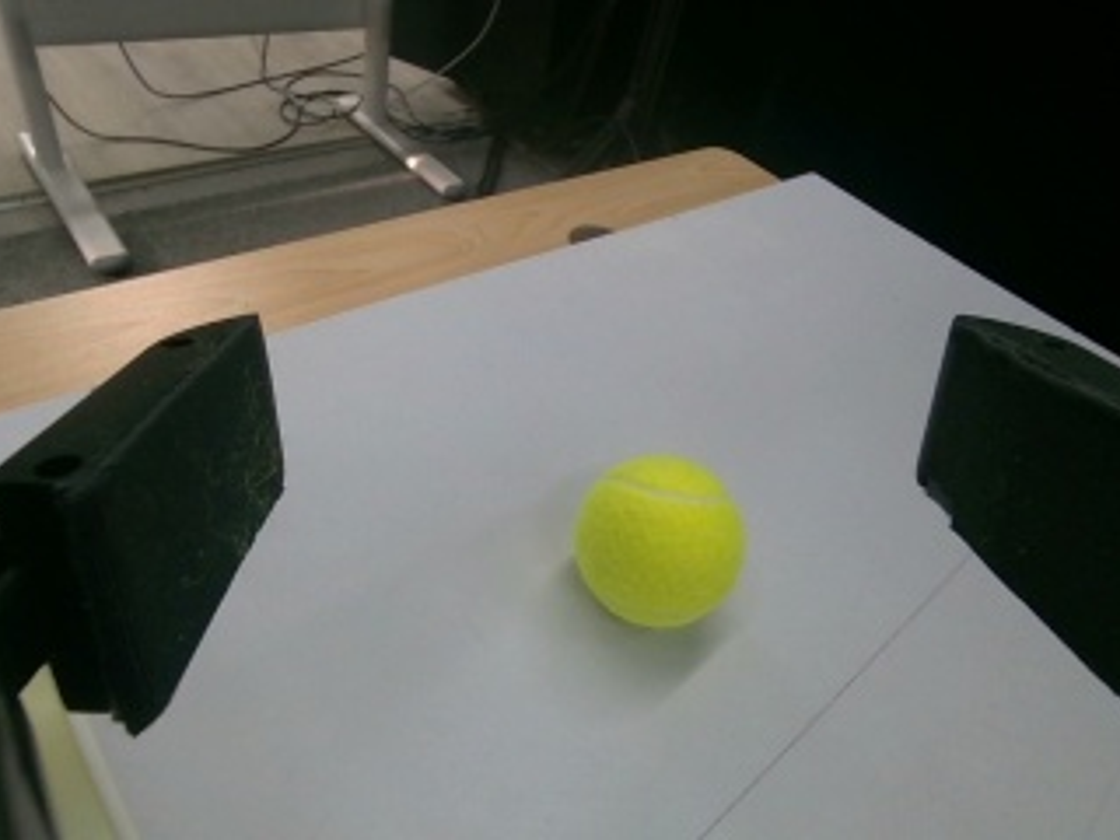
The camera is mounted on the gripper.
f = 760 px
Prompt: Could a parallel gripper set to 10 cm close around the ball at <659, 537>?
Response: yes

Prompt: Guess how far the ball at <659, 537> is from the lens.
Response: 27.0 cm

